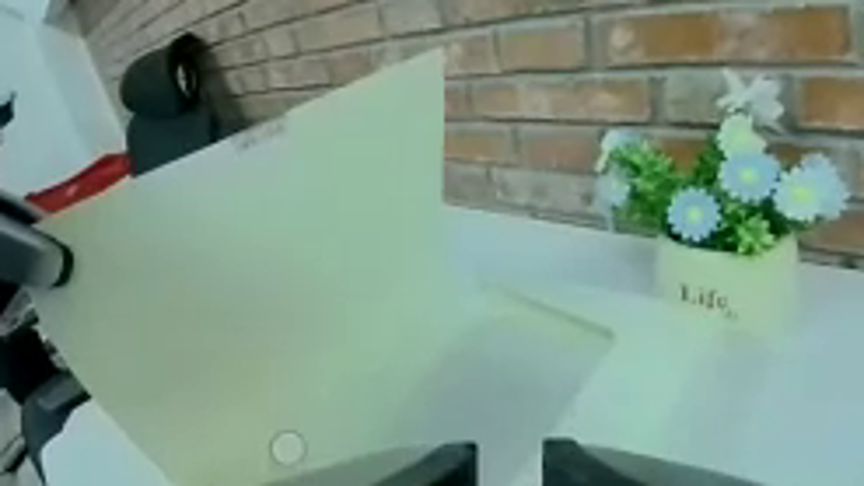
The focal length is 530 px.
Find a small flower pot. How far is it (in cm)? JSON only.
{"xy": [753, 291], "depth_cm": 39.2}
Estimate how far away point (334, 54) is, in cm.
79.5
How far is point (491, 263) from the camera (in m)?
0.618
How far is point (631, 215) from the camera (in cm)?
43.1
